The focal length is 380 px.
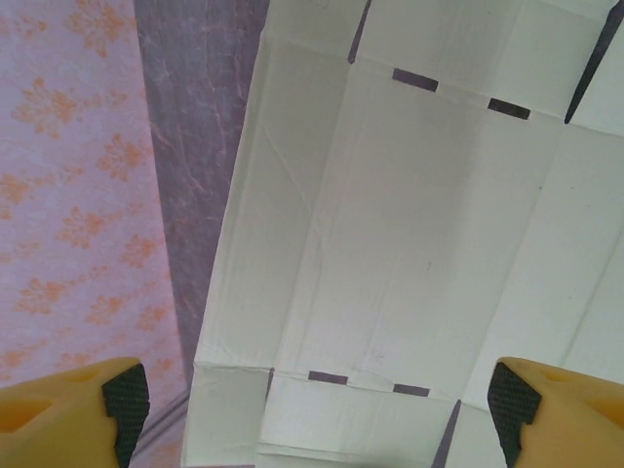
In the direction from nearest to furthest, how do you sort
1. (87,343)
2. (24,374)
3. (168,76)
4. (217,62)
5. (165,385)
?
1. (217,62)
2. (168,76)
3. (24,374)
4. (87,343)
5. (165,385)

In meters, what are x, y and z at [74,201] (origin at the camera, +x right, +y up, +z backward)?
(-0.270, 0.033, -0.423)

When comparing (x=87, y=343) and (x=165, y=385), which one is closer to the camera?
(x=87, y=343)

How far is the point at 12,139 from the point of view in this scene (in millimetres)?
351

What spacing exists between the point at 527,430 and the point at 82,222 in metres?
0.486

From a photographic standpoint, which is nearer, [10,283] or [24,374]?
[10,283]

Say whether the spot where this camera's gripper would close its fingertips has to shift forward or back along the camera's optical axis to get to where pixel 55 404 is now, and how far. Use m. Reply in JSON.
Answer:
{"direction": "back", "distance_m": 0.025}

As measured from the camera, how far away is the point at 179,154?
16.81 inches

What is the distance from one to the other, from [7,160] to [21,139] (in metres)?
0.023

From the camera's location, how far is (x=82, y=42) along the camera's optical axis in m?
0.358

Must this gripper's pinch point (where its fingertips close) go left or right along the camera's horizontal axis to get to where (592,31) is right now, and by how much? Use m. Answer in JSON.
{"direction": "right", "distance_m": 0.124}

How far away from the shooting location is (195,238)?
484mm

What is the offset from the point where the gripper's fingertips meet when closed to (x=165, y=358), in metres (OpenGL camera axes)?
(-0.274, -0.196, -0.595)

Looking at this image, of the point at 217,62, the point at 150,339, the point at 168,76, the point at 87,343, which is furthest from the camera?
the point at 150,339

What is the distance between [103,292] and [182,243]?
0.128 metres

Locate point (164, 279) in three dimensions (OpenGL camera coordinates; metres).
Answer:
(-0.236, -0.075, -0.591)

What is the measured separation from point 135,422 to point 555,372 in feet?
0.309

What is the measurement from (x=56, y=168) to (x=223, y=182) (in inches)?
6.86

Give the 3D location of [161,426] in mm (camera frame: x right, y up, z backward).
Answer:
(-307, -388, -749)

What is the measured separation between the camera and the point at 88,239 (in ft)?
1.503

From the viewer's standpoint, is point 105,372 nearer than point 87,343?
Yes

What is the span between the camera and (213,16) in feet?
1.028

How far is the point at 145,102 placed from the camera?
43.2cm

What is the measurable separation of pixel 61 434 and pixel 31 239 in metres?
0.431

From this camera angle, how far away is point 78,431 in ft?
0.225

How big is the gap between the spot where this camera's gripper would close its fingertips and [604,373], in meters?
0.227

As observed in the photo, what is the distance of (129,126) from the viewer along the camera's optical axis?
0.432 meters
